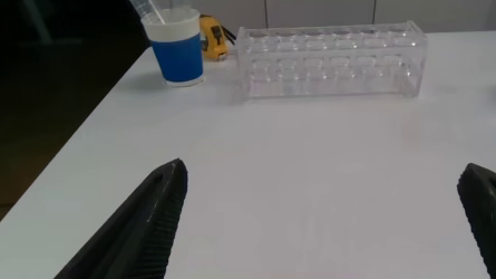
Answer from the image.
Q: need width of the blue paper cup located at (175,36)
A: 63 millimetres
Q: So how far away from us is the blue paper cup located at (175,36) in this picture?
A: 475 millimetres
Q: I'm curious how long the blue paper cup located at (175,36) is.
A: 101 millimetres
